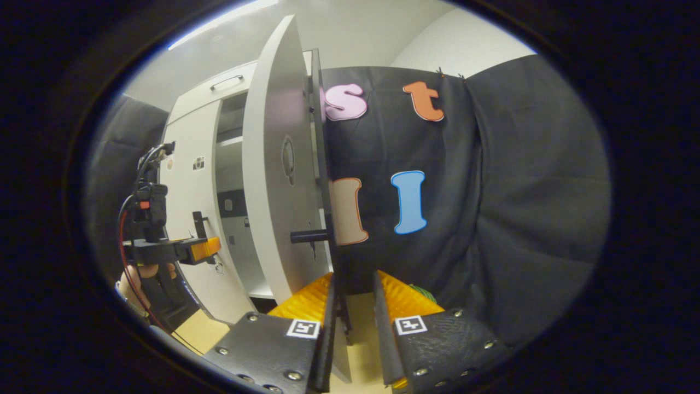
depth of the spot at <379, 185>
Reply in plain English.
About 72.5 centimeters from the camera.
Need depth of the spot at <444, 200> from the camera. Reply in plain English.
Maybe 76.5 centimeters.
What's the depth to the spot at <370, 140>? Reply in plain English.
About 69.1 centimeters from the camera.
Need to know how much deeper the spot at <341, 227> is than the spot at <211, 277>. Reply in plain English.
40.1 centimeters, approximately.
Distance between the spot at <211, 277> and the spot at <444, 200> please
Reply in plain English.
98.4 centimeters
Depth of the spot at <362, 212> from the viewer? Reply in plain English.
About 73.8 centimeters from the camera.
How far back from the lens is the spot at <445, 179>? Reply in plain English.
Looks like 75.1 centimeters.
